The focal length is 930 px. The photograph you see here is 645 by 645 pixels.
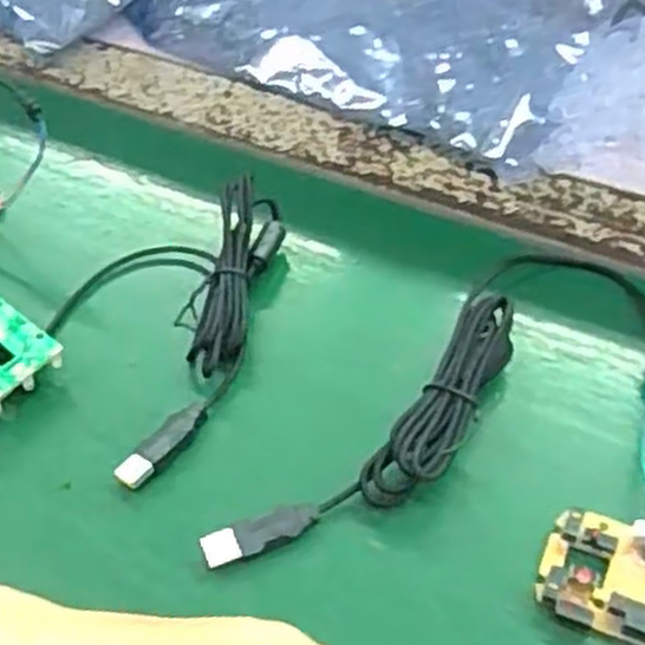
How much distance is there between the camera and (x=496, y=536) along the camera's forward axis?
14.51 inches

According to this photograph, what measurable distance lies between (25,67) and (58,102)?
0.042 m

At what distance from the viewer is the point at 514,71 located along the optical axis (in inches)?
20.44

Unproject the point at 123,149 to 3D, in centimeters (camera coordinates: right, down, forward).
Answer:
(-11.6, -10.1, 53.7)

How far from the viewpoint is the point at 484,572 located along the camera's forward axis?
360mm

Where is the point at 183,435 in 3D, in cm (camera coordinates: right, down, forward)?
(-6.0, 4.9, 39.7)

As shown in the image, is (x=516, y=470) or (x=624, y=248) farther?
(x=624, y=248)

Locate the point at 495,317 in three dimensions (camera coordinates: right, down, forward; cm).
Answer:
(7.5, -0.2, 41.4)

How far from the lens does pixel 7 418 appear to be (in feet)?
1.355

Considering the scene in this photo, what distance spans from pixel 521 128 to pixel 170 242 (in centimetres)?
19.6

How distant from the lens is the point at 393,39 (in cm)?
54.7

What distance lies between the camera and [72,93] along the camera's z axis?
0.570 m

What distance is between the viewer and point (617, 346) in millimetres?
423

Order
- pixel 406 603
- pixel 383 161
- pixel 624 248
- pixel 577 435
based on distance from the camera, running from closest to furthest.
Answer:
pixel 406 603, pixel 577 435, pixel 624 248, pixel 383 161

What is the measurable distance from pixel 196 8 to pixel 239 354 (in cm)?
29.4

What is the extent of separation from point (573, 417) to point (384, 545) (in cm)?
10.1

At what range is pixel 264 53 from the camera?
22.47 inches

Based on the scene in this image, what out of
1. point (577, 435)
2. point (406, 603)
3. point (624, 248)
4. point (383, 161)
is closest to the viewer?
point (406, 603)

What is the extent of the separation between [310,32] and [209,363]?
250 millimetres

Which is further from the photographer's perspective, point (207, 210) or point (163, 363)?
point (207, 210)

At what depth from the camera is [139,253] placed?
47.4cm

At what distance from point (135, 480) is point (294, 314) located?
11.5cm

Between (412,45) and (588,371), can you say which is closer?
(588,371)
